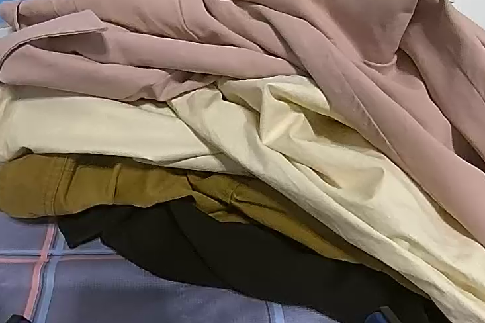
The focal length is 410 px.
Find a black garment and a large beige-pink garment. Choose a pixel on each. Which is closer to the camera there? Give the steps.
Black garment: at (171, 237), depth ≈ 28.1 cm
Large beige-pink garment: at (477, 124), depth ≈ 19.2 cm
Depths: 19.2 < 28.1
Closer to the camera: large beige-pink garment
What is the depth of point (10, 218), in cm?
35.0
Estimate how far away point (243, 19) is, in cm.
24.4
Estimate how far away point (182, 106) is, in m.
0.266
